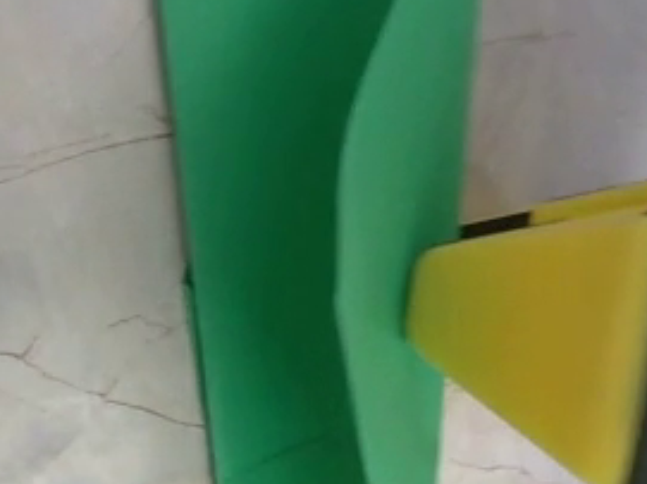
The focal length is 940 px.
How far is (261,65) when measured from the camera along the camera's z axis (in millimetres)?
146

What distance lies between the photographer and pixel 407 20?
0.458 feet

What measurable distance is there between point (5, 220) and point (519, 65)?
118mm

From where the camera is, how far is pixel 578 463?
0.382 ft

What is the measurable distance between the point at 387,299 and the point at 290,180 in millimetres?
29

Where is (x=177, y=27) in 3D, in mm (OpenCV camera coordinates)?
(-21, -31, 134)

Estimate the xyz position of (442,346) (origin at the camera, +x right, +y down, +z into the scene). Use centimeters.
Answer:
(1.6, 1.5, 13.3)

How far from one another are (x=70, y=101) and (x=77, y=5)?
1.3 centimetres

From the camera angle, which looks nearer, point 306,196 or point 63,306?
point 63,306

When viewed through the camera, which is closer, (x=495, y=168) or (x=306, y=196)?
(x=306, y=196)

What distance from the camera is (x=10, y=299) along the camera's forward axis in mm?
119

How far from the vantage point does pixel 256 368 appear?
15.0cm

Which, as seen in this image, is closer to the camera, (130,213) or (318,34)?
(130,213)

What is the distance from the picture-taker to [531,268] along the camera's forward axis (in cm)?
12.2

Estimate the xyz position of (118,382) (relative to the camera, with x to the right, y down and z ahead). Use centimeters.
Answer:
(-3.0, 2.0, 13.2)

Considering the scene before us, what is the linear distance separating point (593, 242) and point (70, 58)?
0.07 m

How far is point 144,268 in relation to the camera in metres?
0.13

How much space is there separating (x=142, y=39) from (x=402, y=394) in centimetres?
6.3

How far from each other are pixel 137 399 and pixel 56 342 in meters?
0.02

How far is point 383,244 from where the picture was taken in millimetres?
134

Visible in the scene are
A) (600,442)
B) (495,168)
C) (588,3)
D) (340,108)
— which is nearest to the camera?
(600,442)

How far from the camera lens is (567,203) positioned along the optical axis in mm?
176

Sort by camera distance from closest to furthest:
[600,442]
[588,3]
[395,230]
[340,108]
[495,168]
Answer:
[600,442], [395,230], [340,108], [495,168], [588,3]
